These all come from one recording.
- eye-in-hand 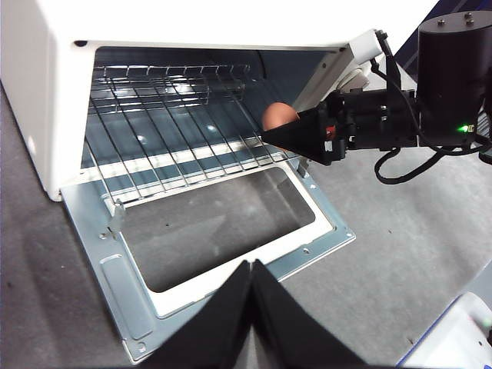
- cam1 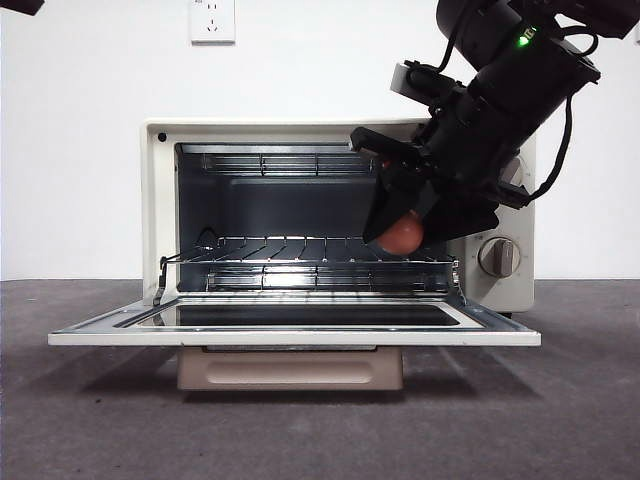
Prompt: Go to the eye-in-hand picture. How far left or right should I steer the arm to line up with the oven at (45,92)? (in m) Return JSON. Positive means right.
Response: {"right_m": -0.136}

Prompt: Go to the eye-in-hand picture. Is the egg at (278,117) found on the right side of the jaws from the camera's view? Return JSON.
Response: {"answer": true}

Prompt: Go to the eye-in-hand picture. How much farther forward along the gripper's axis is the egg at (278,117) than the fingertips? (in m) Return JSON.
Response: {"answer_m": 0.295}

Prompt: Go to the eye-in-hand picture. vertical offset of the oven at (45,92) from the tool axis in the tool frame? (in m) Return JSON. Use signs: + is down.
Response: {"down_m": -0.047}

